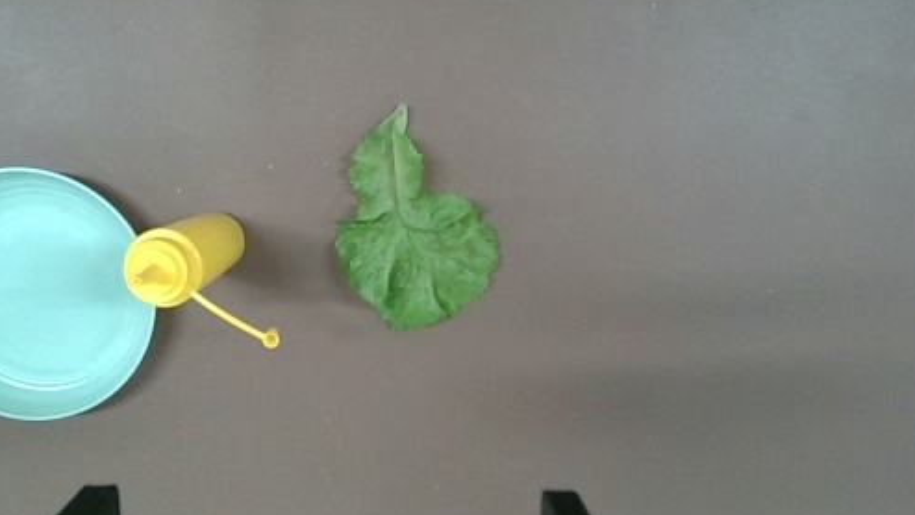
To drag the green lettuce leaf located at (x=419, y=252) away from the yellow squeeze bottle located at (x=180, y=256), should I pull it rightward in the picture?
(A) yes (B) no
A
For the yellow squeeze bottle located at (x=180, y=256) to be deleted by the crop, which half of the frame should be trimmed off, right or left?
(A) left (B) right
A
